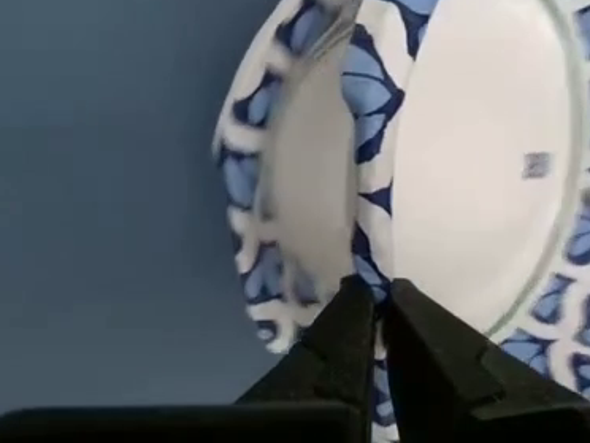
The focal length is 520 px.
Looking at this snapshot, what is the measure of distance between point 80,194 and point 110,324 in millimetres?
55

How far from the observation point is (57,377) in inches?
8.25

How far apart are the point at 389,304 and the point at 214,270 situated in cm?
13.8

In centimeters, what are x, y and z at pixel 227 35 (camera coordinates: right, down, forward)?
(-2.4, -6.8, 18.8)

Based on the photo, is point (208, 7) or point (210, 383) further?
point (210, 383)

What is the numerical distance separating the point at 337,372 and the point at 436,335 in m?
0.02

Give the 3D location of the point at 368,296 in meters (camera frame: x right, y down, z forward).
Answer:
(0.014, 0.014, 0.094)

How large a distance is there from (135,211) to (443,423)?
0.516 feet

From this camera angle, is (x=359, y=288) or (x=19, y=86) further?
(x=19, y=86)

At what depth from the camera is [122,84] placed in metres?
0.18

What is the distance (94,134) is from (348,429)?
17.1cm

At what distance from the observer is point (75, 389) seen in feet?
0.70

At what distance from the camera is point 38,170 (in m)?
0.18

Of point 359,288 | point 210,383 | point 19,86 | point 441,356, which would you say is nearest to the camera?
point 441,356

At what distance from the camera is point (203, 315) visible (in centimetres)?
22.6

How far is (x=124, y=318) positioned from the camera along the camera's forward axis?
0.21 metres

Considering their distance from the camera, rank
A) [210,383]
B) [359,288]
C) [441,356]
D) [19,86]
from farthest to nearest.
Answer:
[210,383], [19,86], [359,288], [441,356]

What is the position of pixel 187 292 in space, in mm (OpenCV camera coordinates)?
(-45, 30, 220)

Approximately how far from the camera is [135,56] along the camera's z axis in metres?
0.18

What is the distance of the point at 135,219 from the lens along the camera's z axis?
0.20m

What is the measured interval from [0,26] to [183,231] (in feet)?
0.30

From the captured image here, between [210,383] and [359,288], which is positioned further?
[210,383]

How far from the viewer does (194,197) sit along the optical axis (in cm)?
20.6
